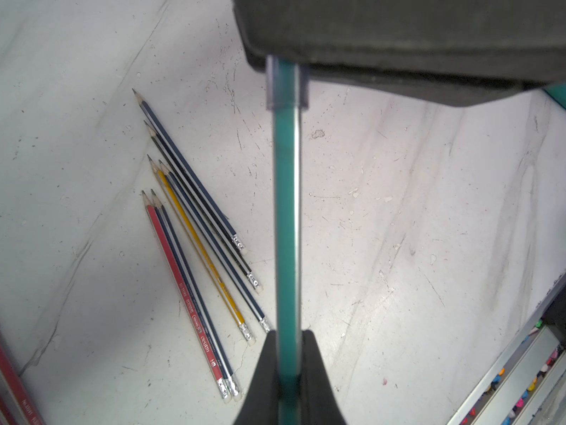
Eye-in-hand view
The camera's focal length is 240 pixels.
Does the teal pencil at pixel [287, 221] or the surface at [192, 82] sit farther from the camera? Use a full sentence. For the teal pencil at pixel [287, 221] versus the surface at [192, 82], the deeper object is the surface at [192, 82].
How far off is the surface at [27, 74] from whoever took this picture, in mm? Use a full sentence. The camera is separated from the surface at [27, 74] by 236 millimetres.
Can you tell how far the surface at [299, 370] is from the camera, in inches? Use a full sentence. The surface at [299, 370] appears at a camera distance of 2.7 inches.
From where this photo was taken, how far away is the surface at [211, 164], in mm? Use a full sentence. Seen from the camera, the surface at [211, 164] lies at a depth of 238 millimetres.
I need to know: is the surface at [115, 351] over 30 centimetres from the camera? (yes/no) No
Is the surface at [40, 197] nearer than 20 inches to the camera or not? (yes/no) Yes
